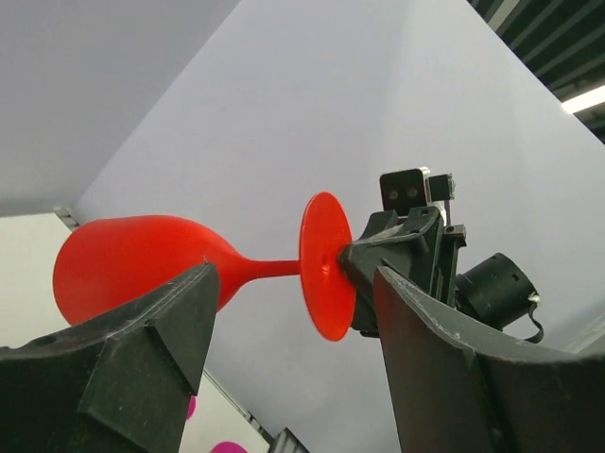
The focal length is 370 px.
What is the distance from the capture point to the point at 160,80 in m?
0.774

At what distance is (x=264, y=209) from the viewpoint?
81.7cm

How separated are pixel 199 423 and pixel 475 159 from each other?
752 mm

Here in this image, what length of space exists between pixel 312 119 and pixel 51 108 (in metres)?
0.475

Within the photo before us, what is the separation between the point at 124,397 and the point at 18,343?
63.8cm

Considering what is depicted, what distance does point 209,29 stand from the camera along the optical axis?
0.764 meters

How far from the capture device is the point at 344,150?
2.553 feet

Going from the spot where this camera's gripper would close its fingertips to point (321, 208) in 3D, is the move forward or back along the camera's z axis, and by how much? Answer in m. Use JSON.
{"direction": "forward", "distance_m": 0.029}

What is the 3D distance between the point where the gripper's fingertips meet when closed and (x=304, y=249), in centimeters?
1.5

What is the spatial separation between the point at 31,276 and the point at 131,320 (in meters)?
0.726

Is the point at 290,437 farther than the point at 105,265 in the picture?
Yes

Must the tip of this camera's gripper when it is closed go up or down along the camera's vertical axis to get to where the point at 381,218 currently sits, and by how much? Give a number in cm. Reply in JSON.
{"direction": "up", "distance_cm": 2.5}

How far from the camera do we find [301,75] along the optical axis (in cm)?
76.9

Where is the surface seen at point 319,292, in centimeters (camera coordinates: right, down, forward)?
(0.6, 2.8, 16.9)

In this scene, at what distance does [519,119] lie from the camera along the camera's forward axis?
729 millimetres

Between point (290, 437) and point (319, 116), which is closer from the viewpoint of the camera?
point (319, 116)

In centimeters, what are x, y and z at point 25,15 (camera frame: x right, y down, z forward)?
(-37.2, -28.4, 48.5)

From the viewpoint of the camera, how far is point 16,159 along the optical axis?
0.660m

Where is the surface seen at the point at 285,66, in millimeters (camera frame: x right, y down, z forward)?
(-43, -342, 770)

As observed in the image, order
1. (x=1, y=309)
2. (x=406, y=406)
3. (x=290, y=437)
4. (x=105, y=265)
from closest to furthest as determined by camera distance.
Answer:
(x=406, y=406)
(x=105, y=265)
(x=1, y=309)
(x=290, y=437)

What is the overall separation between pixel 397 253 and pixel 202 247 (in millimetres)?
123

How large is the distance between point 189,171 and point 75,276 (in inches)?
26.00

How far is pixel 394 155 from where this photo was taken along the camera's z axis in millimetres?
766

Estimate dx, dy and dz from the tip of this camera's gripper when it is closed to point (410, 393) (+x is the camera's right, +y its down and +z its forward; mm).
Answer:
(31, 26, -55)

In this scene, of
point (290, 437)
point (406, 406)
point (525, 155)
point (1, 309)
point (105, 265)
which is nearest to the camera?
point (406, 406)

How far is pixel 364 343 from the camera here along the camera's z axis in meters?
0.817

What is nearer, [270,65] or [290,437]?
[270,65]
